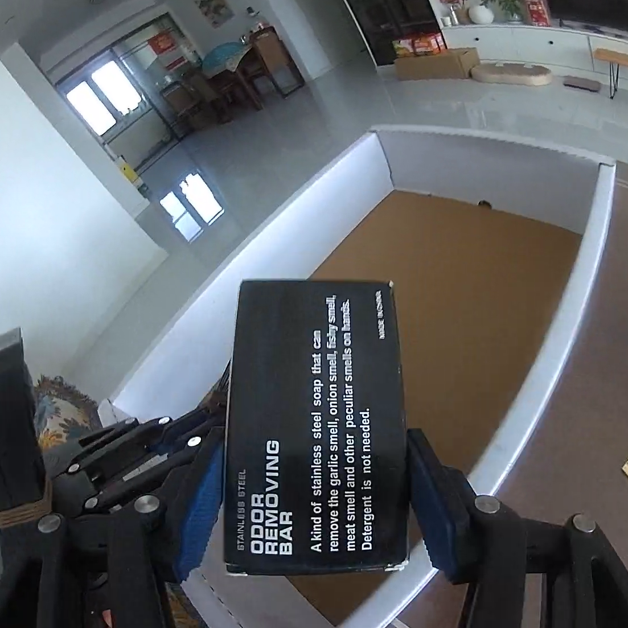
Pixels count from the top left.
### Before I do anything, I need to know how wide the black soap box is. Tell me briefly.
Something like 0.056 m.

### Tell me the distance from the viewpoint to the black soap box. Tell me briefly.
Around 0.104 m.

